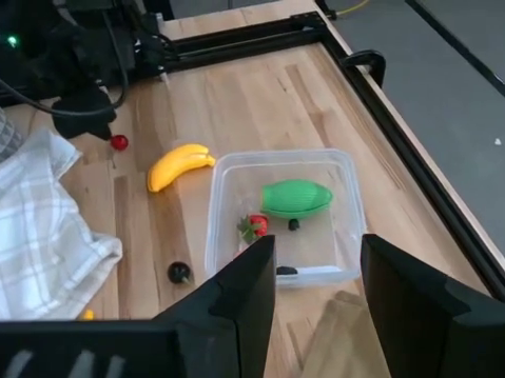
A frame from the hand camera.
am i left of the tupperware at <284, 225>
Answer in JSON.
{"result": false}
In this picture, the red berry at <254, 223> is left of the gripper or right? Answer in JSON.
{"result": "left"}
How far forward, along the gripper's axis, is the red berry at <254, 223> from the tips of the jaws in mm? Answer in JSON.
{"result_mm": 272}
How far must I push the gripper forward so the fingertips line up with the tupperware at <284, 225> in mm? Answer in JSON.
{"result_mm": 300}
